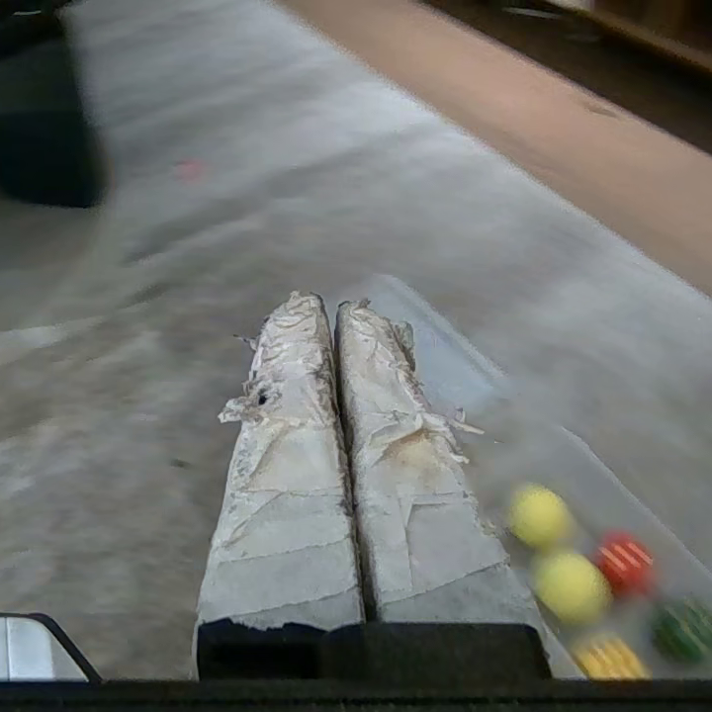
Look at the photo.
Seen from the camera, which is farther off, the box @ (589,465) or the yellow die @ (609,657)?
That's the box.
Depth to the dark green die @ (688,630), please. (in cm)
Approximately 60.8 centimeters.
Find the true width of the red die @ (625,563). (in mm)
I'd say 51 millimeters.
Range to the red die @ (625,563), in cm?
It's about 65.1 centimeters away.
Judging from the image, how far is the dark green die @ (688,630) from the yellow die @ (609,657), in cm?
That's roughly 8.6 centimeters.
